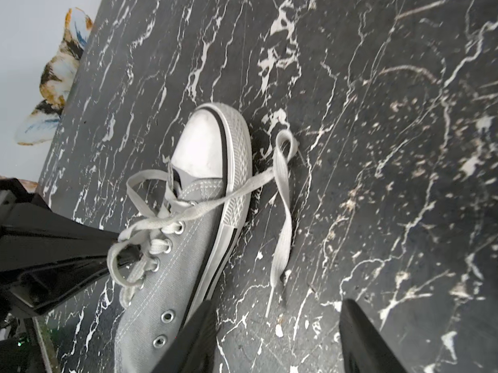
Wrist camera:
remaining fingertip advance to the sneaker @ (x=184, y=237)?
about 3.6 in
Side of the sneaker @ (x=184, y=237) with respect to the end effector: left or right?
left
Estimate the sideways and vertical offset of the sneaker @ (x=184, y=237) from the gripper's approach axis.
left 3.0 in, down 2.0 in
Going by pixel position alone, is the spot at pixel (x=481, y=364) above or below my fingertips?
below
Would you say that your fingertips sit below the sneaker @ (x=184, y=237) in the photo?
yes
